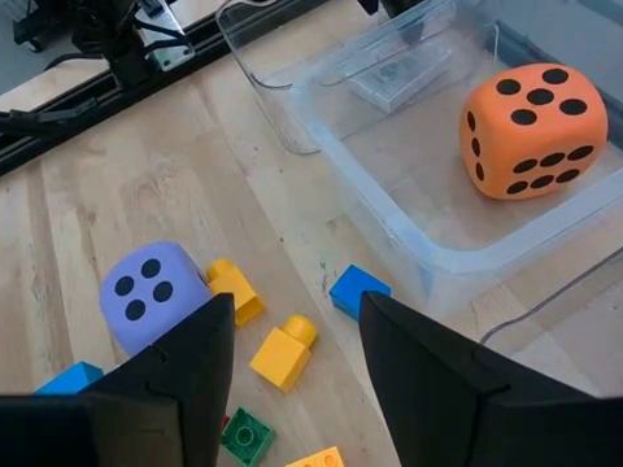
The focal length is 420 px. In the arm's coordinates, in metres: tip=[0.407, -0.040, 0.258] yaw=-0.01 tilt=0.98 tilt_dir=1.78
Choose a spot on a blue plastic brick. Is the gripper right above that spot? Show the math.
Blue plastic brick: pixel (354, 280)
Spot straight below the gripper: (373, 441)
Offset right in the image ≈ 0.005 m, after correcting for the viewing angle (in raw pixels, the point is left of the landing spot)
Offset up in the image ≈ 0.113 m
Image right, in the arm's axes = (cos(yaw), sin(yaw)) = (cos(-0.01), sin(-0.01)) = (1.000, -0.010)
Image up, in the arm's axes = (-sin(yaw), cos(yaw)) = (0.010, 1.000)
Move = offset right · image right + offset up · image up = 0.005 · (1.000, -0.010) + 0.113 · (0.010, 1.000) = (0.006, 0.113) m
New position = tip + move = (0.407, -0.040) + (0.006, 0.113) = (0.413, 0.073) m
Length of the move = √(0.006² + 0.113²) = 0.113 m
Lined up (within 0.02 m)? 0.113 ≥ 0.02, so no
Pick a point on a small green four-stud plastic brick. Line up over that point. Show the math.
Small green four-stud plastic brick: pixel (245, 435)
Spot straight below the gripper: (373, 441)
Offset right in the image ≈ -0.093 m
Offset up in the image ≈ 0.005 m
Image right, in the arm's axes = (cos(yaw), sin(yaw)) = (cos(-0.01), sin(-0.01)) = (1.000, -0.010)
Image up, in the arm's axes = (-sin(yaw), cos(yaw)) = (0.010, 1.000)
Move = offset right · image right + offset up · image up = -0.093 · (1.000, -0.010) + 0.005 · (0.010, 1.000) = (-0.093, 0.006) m
New position = tip + move = (0.407, -0.040) + (-0.093, 0.006) = (0.314, -0.034) m
Length of the move = √((-0.093)² + 0.006²) = 0.093 m
Lined up already (within 0.02 m)? 0.093 ≥ 0.02, so no
